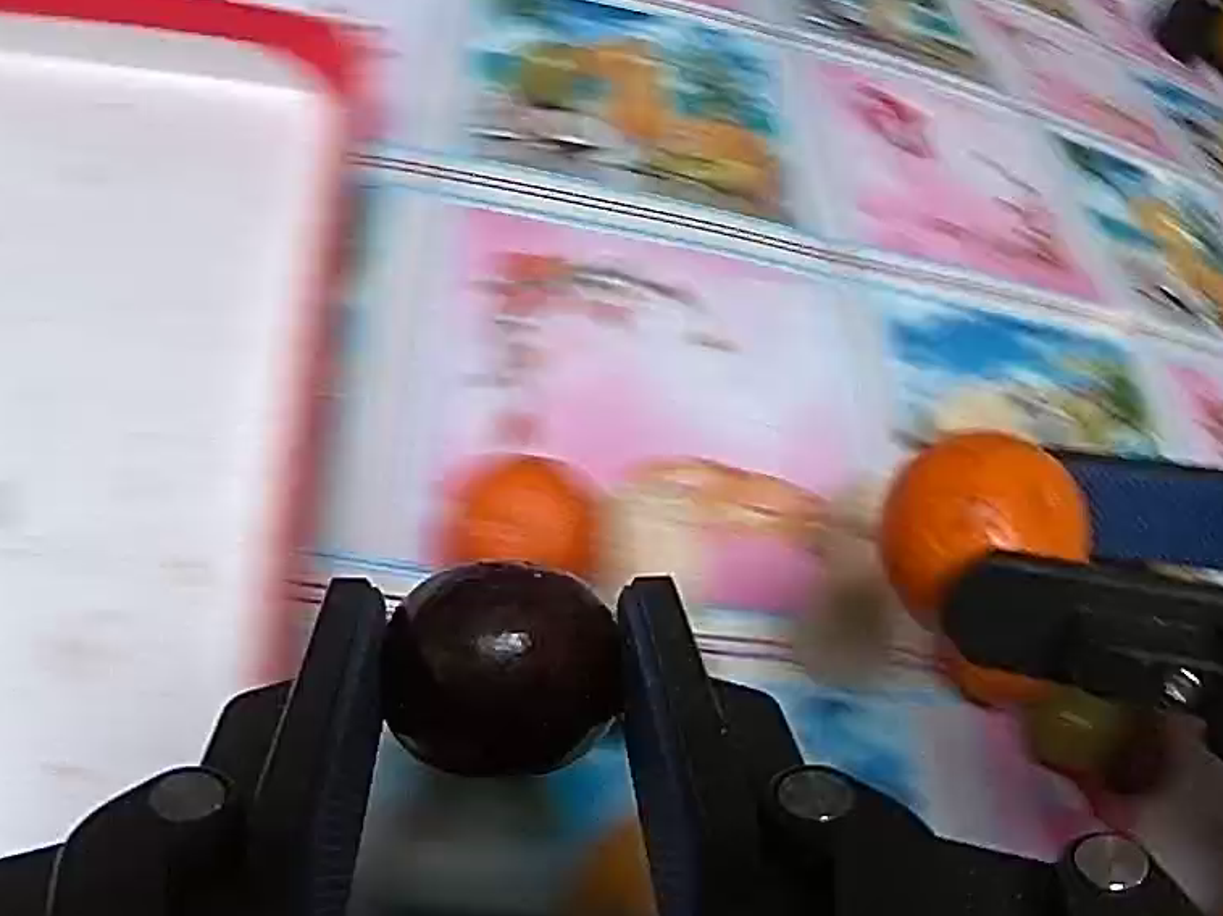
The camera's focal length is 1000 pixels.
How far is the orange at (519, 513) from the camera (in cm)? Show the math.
Actual span ≈ 3.1 cm
Opposite edges: (454, 505), (597, 523)
Span in the image = √((597 − 454)² + (523 − 505)²) = 144 px
Depth = focal length × actual span / span in the image = 1000 × 3.1 / 144 = 21.5 cm
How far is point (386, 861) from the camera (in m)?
0.17
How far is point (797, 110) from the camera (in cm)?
39.4
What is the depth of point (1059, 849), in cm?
20.1
